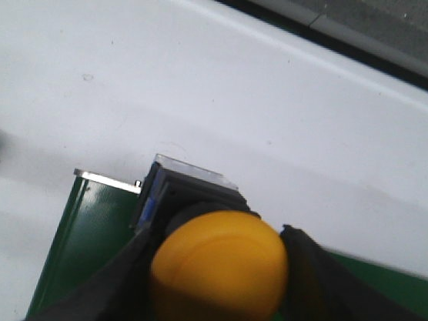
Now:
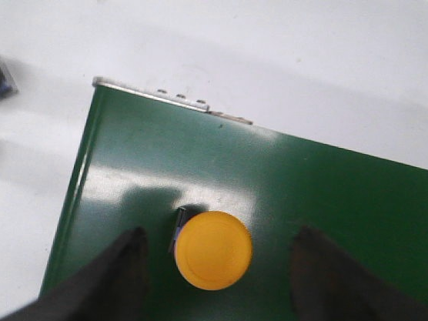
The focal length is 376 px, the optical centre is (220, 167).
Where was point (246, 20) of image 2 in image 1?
[223, 102]
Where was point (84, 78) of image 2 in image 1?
[65, 149]
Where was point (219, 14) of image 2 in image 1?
[198, 95]
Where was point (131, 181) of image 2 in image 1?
hidden
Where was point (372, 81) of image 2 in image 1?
[333, 164]
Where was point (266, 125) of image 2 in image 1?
hidden
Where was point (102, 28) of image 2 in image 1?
[87, 103]
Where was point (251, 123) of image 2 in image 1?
hidden
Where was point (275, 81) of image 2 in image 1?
[245, 160]
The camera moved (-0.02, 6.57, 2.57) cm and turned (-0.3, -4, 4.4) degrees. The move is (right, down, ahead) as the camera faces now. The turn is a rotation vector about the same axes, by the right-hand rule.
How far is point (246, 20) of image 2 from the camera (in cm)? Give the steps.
In image 1: (223, 102)
Lens distortion: small
Without the rotation = (223, 102) rotated by (0.3, 4, -4.4) degrees = (244, 99)
Shift in y = 99 - 20 = 79 px
Pixels from centre = 99 - 167 = -68 px
Depth = (focal length * move down - pixels from centre * move ahead) / shift = (376 * 6.57 - (-68) * 2.57) / 79 = (2470.32 - (-174.76)) / 79 = 2645.08 / 79 = 33.5 cm
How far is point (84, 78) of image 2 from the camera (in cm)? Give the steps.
In image 1: (65, 149)
Lens distortion: small
Without the rotation = (65, 149) rotated by (0.3, 4, -4.4) degrees = (94, 158)
Shift in y = 158 - 78 = 80 px
Pixels from centre = 158 - 167 = -9 px
Depth = (focal length * move down - pixels from centre * move ahead) / shift = (376 * 6.57 - (-9) * 2.57) / 80 = (2470.32 - (-23.13)) / 80 = 2493.45 / 80 = 31.2 cm
